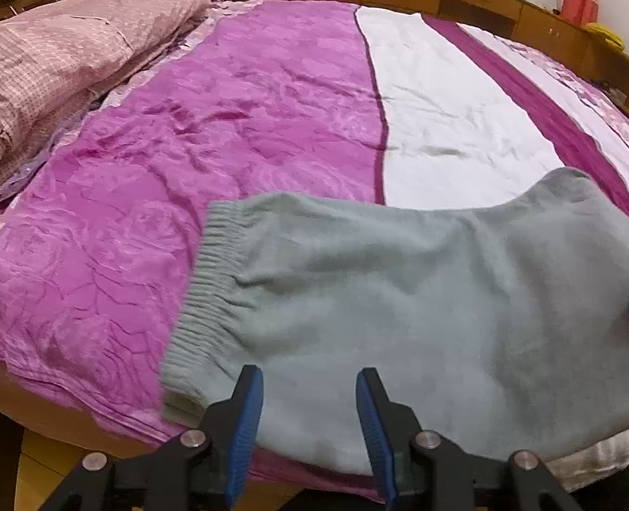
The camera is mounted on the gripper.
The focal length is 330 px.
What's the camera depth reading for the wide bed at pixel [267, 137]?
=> 33.2 cm.
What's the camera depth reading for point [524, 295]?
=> 18.3 cm.
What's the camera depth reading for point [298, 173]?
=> 28.8 cm.
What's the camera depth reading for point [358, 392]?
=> 11.0 cm.
